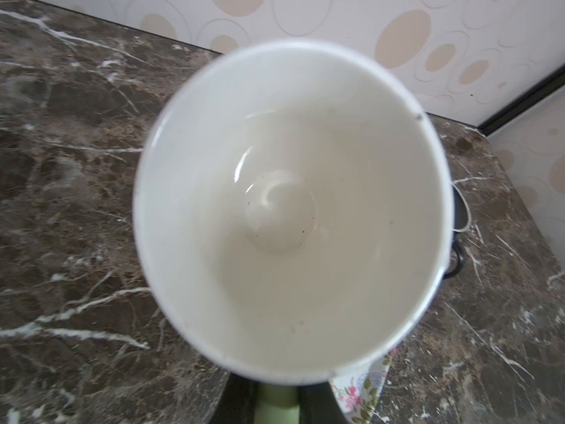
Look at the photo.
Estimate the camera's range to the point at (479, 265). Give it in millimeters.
435

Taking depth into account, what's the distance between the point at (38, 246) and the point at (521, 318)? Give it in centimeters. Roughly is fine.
68

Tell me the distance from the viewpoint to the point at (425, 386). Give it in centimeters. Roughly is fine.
30

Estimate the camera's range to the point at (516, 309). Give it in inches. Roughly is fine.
17

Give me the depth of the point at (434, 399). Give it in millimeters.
296

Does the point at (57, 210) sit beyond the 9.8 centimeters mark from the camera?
Yes.

